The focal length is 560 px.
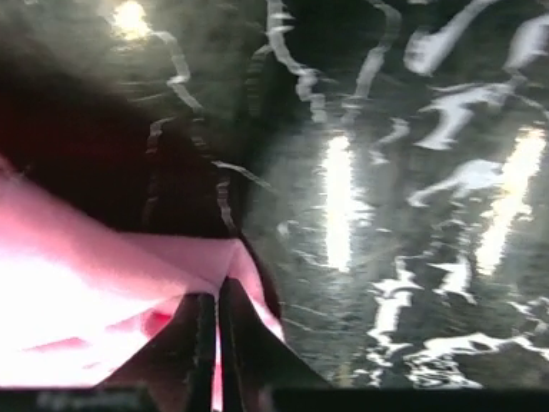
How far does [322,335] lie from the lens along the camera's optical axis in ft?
0.605

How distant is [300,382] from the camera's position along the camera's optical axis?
0.264 ft

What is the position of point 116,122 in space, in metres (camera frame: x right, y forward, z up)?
(-0.034, 0.117, 0.018)

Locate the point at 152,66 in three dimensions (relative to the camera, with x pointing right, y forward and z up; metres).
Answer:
(-0.023, 0.105, 0.027)

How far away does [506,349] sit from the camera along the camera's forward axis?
0.180 metres

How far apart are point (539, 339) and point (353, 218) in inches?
3.14

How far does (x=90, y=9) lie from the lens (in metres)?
0.097

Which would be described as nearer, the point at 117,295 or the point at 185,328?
the point at 185,328

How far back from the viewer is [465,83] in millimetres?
103

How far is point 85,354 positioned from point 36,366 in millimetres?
19

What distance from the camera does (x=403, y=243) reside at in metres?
0.142

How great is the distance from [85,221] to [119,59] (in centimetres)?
4.6

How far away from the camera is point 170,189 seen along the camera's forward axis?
0.133m

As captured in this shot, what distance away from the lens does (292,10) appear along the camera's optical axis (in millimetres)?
94

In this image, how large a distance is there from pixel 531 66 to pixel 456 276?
6.7 centimetres

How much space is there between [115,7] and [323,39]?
1.45 inches

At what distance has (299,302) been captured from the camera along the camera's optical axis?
0.169 metres

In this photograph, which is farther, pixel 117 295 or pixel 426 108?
pixel 117 295

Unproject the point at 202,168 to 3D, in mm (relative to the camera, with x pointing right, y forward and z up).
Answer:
(-16, 127, 9)

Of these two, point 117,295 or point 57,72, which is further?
point 117,295
